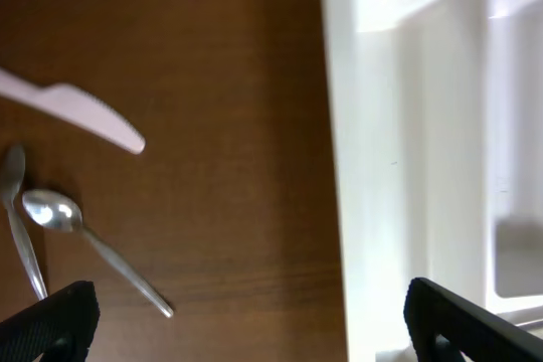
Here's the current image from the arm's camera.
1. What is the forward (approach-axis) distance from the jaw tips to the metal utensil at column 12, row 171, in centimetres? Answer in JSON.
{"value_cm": 15.1}
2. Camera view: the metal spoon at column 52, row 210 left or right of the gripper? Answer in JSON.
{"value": "left"}
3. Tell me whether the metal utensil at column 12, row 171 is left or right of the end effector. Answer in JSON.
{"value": "left"}
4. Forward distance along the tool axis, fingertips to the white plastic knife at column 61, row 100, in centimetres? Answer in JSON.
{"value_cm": 16.7}
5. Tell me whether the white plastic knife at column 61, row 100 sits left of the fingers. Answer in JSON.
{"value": true}
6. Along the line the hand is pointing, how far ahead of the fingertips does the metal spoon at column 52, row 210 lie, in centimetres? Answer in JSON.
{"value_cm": 14.1}
